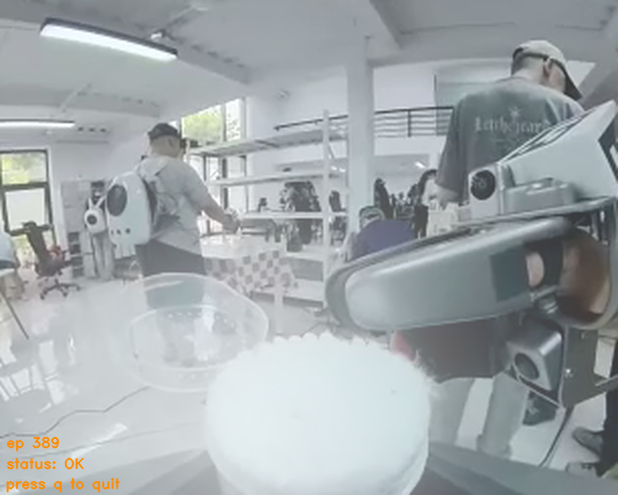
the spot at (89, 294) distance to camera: 3.94 meters
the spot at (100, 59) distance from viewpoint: 2.78 meters
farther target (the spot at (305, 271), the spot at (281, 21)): The spot at (305, 271)
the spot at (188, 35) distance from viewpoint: 2.72 meters
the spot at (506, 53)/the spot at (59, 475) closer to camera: The spot at (59, 475)
